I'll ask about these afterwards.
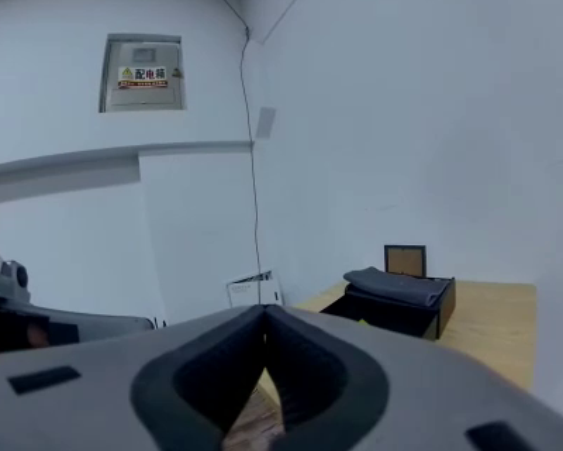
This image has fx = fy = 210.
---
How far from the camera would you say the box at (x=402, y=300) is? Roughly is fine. 426 mm or so.
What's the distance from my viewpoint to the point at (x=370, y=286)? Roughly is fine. Estimated at 503 mm.
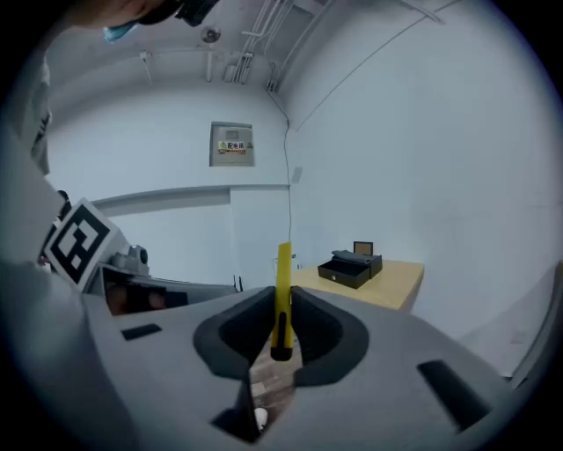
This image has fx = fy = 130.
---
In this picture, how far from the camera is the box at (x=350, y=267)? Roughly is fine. That's 636 mm.
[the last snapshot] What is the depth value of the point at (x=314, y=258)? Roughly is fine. Roughly 1363 mm from the viewpoint.
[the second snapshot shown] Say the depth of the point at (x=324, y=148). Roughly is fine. That's 1060 mm.
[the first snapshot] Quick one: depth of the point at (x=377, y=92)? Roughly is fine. That's 631 mm.
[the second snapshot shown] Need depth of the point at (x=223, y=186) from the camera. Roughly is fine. It's about 1211 mm away.
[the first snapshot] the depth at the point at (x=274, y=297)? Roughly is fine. Roughly 1147 mm from the viewpoint.
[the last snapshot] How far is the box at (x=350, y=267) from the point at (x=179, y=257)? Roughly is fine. Roughly 1439 mm in a straight line.
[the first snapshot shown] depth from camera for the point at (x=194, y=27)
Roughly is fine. The point at (x=194, y=27) sits about 970 mm away.
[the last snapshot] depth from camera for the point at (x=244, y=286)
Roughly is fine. Around 1244 mm.
